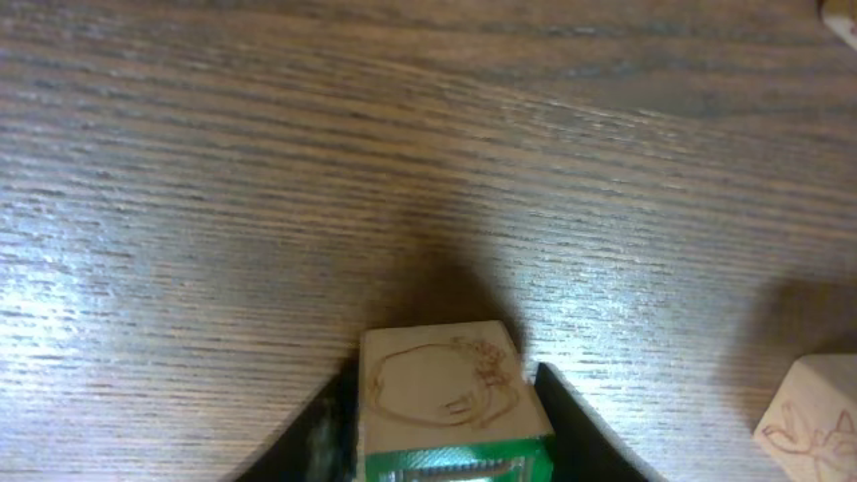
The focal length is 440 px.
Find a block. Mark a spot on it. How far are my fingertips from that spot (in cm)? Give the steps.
Where the fingertips would meet: at (425, 395), depth: about 9.5 cm
Block: at (453, 421), depth: about 7.3 cm
Ahead = object depth - fingertip depth = 7.3 - 9.5 = -2.2 cm
Right of the fingertips: about 0.5 cm
Down from the fingertips: about -0.3 cm
Straight-line distance = sqrt(ahead^2 + right^2 + down^2) = sqrt((-2.2)^2 + 0.5^2 + (-0.3)^2) = 2.3 cm
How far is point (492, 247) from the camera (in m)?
0.086
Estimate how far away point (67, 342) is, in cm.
8.4
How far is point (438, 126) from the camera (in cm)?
7.5
